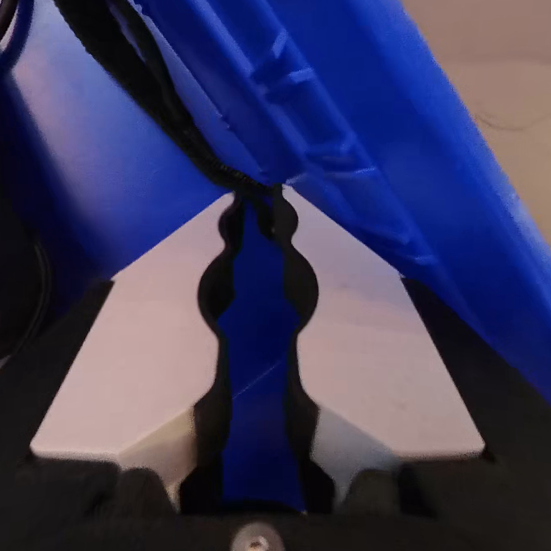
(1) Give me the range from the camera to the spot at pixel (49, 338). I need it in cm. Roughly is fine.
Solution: 8
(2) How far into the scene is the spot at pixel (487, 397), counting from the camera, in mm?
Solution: 74
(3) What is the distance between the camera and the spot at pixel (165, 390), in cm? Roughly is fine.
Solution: 7
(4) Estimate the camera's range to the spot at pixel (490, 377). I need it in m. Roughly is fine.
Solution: 0.08
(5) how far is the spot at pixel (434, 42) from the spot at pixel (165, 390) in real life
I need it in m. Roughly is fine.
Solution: 0.16
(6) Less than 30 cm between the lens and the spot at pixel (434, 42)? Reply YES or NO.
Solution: YES
